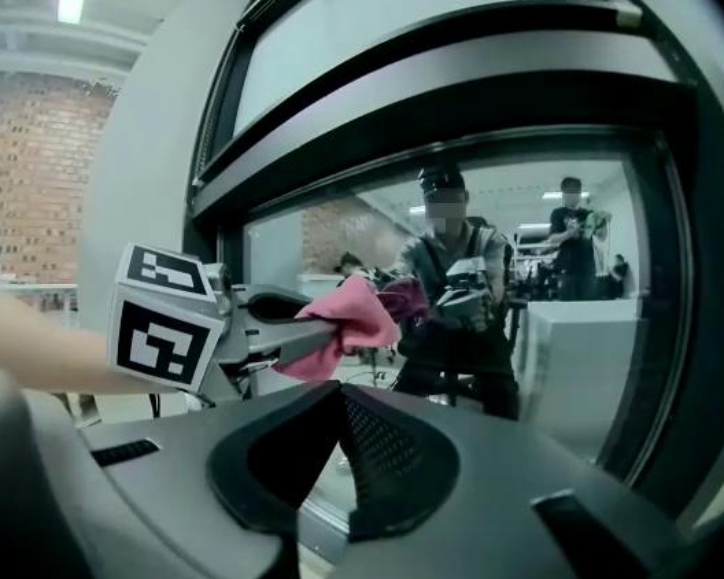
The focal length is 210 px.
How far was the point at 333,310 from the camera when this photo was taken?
0.180m

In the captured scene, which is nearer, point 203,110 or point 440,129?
point 440,129

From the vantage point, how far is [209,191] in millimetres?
350

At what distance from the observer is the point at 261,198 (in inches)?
13.43

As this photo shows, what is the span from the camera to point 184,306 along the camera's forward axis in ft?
0.295

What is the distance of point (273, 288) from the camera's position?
0.210m

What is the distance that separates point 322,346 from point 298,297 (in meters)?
0.058

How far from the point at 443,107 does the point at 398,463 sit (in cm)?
25.9

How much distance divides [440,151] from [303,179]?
200 mm

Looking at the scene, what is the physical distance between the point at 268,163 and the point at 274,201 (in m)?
0.122

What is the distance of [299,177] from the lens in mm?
281

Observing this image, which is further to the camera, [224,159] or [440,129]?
[224,159]

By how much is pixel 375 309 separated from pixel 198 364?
0.141 m

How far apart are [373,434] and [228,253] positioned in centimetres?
60.2

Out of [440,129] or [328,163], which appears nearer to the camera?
[440,129]

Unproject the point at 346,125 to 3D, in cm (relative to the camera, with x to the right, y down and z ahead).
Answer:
(-1.4, -17.1, 17.9)

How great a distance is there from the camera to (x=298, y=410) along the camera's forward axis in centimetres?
7.4

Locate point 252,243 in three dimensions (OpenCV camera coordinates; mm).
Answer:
(-340, -143, 583)

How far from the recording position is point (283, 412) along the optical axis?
0.229ft

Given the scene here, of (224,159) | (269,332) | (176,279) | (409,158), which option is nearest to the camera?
(176,279)

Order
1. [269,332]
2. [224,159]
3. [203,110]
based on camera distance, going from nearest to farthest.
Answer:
[269,332] → [224,159] → [203,110]

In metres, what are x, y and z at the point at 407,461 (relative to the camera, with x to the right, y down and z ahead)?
(0.017, 0.061, 0.061)

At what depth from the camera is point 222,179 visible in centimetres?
31.4
